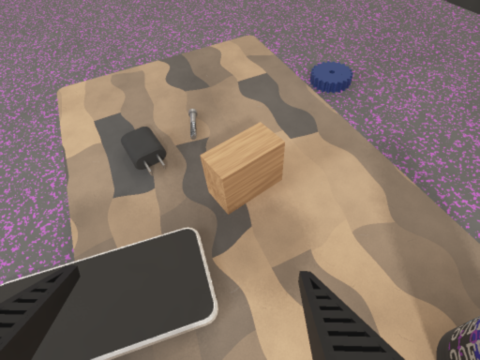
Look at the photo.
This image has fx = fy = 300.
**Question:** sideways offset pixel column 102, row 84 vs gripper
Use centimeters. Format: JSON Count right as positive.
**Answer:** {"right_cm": -15.1}

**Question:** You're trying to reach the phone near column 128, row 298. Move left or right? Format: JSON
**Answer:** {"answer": "left"}

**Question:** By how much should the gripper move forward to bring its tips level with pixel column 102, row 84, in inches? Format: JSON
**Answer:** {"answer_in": 11.0}

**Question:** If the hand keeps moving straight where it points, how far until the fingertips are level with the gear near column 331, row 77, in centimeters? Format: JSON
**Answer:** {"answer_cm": 24.5}

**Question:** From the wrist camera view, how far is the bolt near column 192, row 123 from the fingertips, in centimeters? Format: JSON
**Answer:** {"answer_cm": 19.7}

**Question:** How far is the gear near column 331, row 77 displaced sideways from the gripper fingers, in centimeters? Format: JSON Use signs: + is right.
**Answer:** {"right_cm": 12.1}

